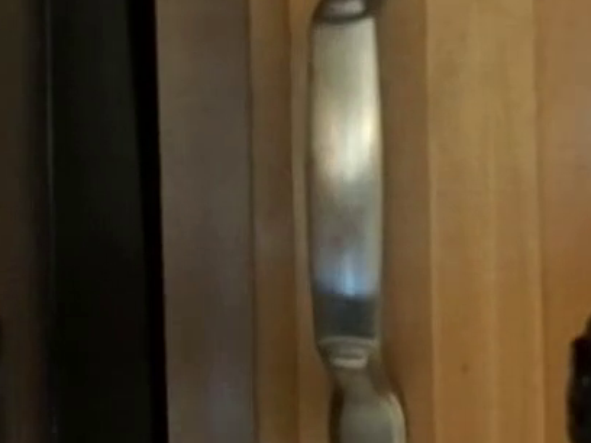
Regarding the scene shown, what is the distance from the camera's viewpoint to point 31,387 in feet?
0.68

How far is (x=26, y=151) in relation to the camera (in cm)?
21.0

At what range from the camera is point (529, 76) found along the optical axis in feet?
0.76

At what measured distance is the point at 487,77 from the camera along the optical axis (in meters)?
0.22

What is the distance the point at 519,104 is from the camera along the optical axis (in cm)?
22.9

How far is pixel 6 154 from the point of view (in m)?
0.20

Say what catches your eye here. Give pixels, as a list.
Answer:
- slim vertical silver handle (349, 171)

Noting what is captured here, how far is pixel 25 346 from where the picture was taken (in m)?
0.21

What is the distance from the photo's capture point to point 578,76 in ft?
0.76
